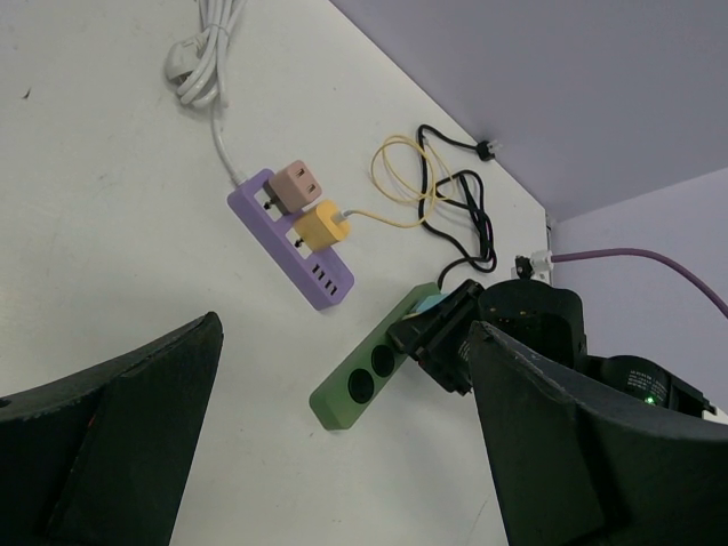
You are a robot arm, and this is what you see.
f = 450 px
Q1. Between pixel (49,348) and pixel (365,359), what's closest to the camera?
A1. pixel (49,348)

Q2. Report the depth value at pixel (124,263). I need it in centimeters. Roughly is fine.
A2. about 37 centimeters

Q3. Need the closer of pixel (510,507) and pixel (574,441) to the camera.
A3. pixel (574,441)

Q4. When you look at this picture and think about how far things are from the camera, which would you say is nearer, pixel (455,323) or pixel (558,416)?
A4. pixel (558,416)

